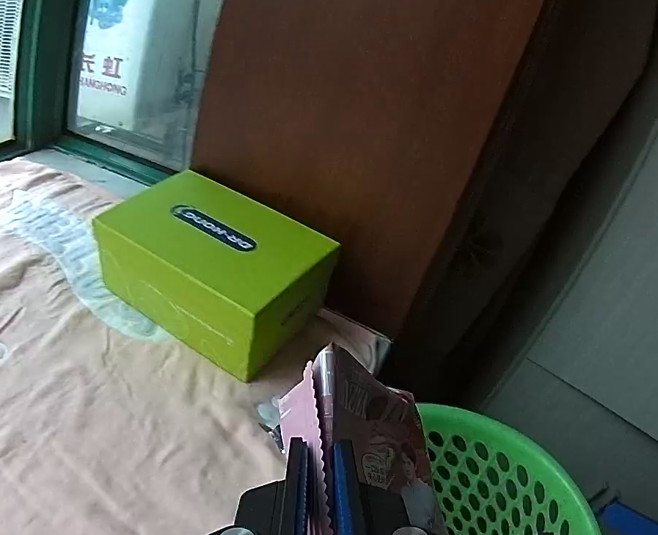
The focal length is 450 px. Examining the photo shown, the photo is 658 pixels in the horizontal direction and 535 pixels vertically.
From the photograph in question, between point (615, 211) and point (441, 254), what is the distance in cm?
31.5

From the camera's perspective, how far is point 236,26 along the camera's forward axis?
16.58 inches

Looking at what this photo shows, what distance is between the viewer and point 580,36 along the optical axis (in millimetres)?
546

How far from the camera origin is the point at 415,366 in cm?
90.3

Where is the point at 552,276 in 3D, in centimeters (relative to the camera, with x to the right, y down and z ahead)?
(36.1, 0.4, 66.9)

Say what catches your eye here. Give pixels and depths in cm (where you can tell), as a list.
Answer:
- lime-green box (213, 259): 38.4 cm
- red snack wrapper (373, 428)
- brown wooden panel (388, 61): 38.4 cm
- green mesh basket (520, 486)

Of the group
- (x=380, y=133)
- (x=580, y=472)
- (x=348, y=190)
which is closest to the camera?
(x=380, y=133)

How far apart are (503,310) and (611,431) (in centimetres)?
31.4

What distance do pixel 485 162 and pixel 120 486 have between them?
0.415 metres

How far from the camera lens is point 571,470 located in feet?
2.410

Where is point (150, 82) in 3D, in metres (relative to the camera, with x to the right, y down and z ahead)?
(-0.405, -0.446, 0.939)

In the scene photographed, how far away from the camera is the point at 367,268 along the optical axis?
1.577 feet

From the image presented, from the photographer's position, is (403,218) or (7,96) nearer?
(403,218)

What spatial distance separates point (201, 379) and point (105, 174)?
1.564 feet

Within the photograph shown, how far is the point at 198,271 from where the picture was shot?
0.369 m

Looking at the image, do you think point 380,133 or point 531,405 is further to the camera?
point 531,405

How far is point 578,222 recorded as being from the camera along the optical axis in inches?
25.06

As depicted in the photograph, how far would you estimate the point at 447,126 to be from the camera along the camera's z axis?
1.277 feet
